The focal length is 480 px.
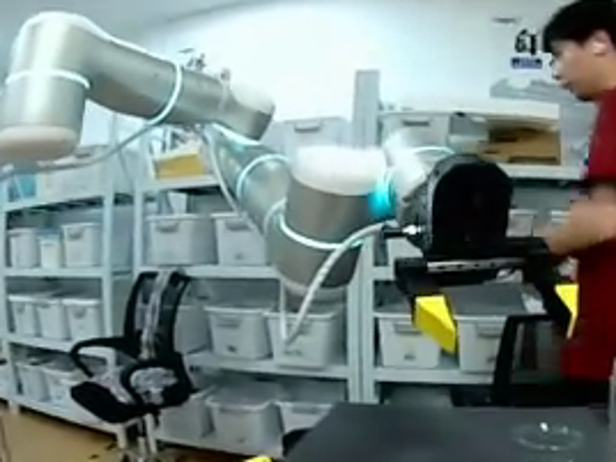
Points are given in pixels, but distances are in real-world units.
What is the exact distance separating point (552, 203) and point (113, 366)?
7.941ft

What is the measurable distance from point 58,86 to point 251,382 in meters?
2.129

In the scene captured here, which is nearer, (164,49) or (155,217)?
(155,217)

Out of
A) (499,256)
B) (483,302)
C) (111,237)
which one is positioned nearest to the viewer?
(499,256)

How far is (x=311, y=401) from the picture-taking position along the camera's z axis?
2.116 meters

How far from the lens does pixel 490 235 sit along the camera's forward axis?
0.395 metres

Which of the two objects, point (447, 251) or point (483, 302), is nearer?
point (447, 251)

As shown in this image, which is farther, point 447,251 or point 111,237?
point 111,237

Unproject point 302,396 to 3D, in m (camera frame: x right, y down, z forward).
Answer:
(-0.049, 0.757, 2.173)

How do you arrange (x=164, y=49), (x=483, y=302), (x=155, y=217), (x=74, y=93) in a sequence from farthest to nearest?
(x=164, y=49) → (x=155, y=217) → (x=483, y=302) → (x=74, y=93)

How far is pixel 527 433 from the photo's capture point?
387 mm

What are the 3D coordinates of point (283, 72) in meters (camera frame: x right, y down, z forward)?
(-0.180, -0.922, 2.754)

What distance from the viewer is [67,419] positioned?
2.637 meters

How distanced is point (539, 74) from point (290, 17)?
4.891 ft

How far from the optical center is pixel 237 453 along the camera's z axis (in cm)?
229.6

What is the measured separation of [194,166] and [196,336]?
0.810 m

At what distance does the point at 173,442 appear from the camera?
231.7 cm

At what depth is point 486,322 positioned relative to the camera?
1739mm

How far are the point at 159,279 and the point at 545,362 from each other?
1.699m

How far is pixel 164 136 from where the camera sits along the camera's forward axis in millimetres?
2951

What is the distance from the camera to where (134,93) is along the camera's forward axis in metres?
0.654

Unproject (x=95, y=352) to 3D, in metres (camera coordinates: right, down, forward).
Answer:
(-1.232, 0.614, 2.490)

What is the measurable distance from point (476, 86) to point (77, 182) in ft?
7.387
